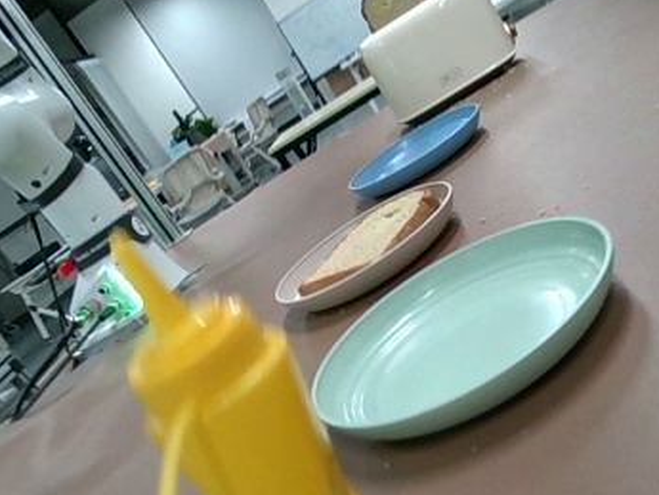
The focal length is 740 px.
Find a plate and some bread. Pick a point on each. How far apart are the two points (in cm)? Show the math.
Plate: pixel (484, 322), depth: about 46.3 cm
Bread: pixel (411, 209), depth: about 71.2 cm
Difference across the image: about 12.0 cm
Depth difference = 71.2 - 46.3 = 24.9 cm
Distance = sqrt(difference across the image^2 + depth difference^2) = sqrt(12.0^2 + 24.9^2) = 27.6 cm
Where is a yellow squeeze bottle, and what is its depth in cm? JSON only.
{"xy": [216, 381], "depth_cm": 19.2}
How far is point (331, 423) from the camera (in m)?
0.407
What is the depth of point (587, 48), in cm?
101.3
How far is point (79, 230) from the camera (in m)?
1.160
